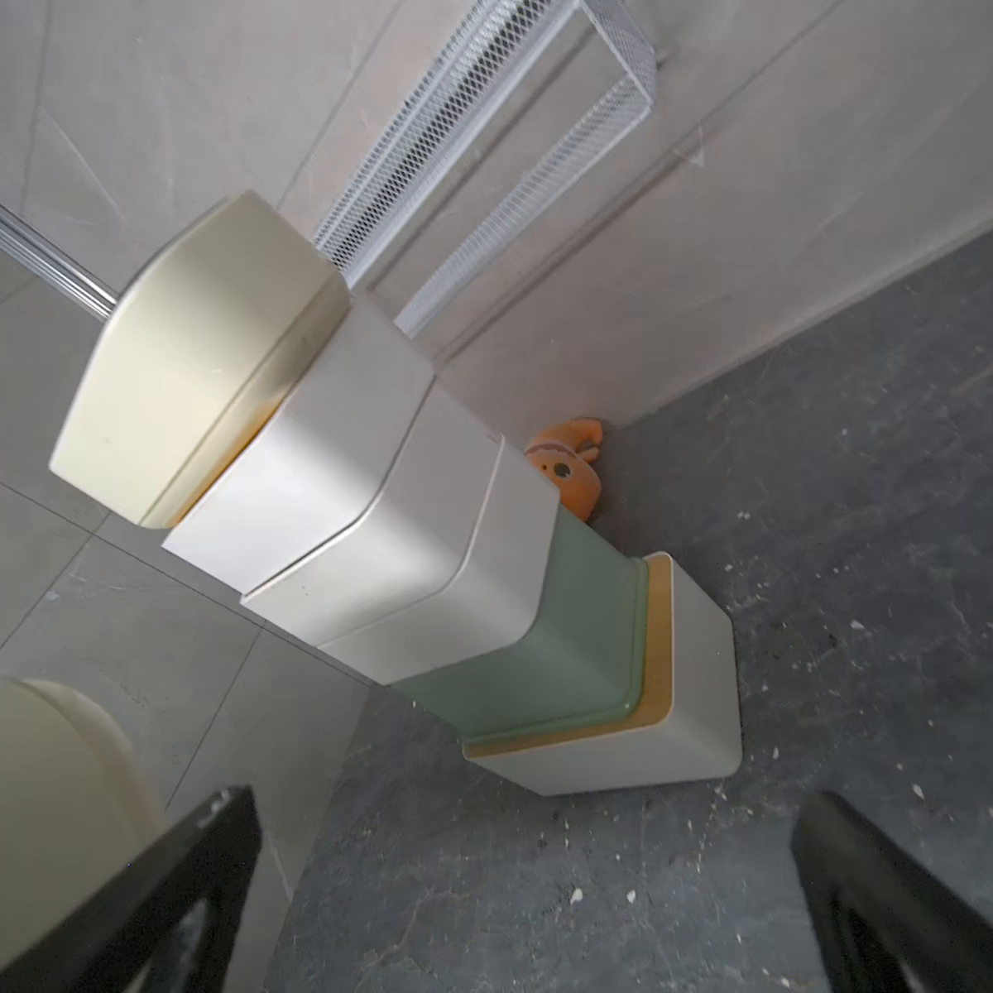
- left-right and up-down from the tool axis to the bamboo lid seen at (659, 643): right by 8.5 centimeters / down by 16.9 centimeters
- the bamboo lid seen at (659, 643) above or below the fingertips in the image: above
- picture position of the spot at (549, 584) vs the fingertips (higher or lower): higher
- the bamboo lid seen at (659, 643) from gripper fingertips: 30.7 centimeters
